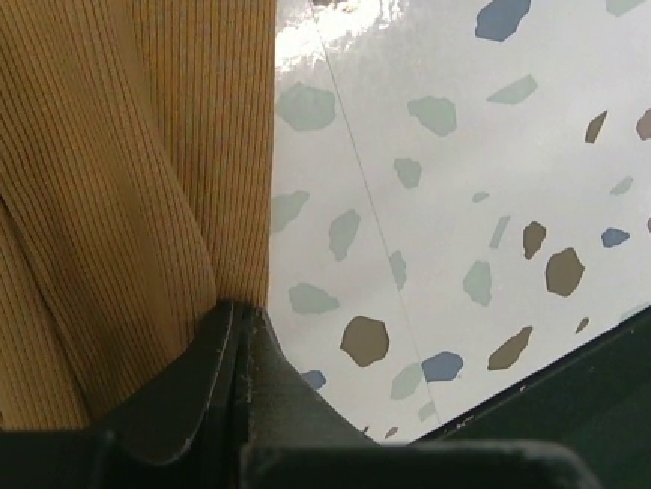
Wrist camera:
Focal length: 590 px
Q: Which is further off, the spot at [269, 370] or the spot at [510, 95]?
A: The spot at [510, 95]
Q: Checking: how far is the spot at [510, 95] from the spot at [269, 370] in centimeters?
A: 10.4 cm
Q: For the log: distance between the spot at [327, 298] and the spot at [305, 179] in centimeters?
A: 3.6 cm
Q: I need to know if the spot at [508, 396] is closer than 10 cm to the camera.
A: No
Q: Looking at this photo, what's the depth of the spot at [296, 325] in centimeters?
A: 16.4 cm
